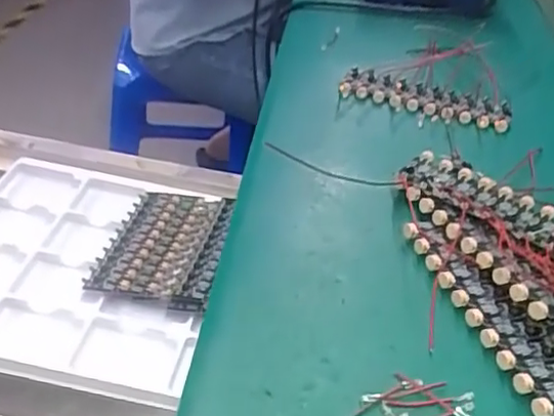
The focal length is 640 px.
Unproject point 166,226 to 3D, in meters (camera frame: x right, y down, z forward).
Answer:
(-0.120, 0.021, 0.693)

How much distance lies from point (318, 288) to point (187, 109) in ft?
3.03

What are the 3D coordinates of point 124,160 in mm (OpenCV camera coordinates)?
(-187, -58, 784)

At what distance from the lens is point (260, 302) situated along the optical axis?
0.38 m

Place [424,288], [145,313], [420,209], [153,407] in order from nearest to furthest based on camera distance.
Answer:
[424,288], [420,209], [153,407], [145,313]

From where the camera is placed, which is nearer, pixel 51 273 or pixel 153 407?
pixel 153 407

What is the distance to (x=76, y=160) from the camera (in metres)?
0.77

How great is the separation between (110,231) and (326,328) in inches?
15.12

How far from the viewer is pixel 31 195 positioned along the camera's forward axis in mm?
728

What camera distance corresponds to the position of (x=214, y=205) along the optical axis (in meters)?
0.72

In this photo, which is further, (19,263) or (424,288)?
(19,263)

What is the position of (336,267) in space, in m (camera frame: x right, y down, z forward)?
(0.038, 0.038, 0.409)

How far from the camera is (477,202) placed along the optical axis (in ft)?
1.45

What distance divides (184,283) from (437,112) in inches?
11.31

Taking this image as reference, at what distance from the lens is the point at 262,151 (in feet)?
1.49

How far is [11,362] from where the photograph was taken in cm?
55.5

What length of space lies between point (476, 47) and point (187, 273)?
351 mm

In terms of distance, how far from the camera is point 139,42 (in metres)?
1.16

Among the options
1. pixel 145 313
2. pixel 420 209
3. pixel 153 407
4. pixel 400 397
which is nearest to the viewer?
pixel 400 397

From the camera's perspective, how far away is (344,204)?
455 millimetres

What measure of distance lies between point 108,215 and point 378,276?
15.66 inches

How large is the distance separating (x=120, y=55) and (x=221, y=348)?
1.05 metres

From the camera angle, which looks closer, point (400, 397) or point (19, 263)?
point (400, 397)
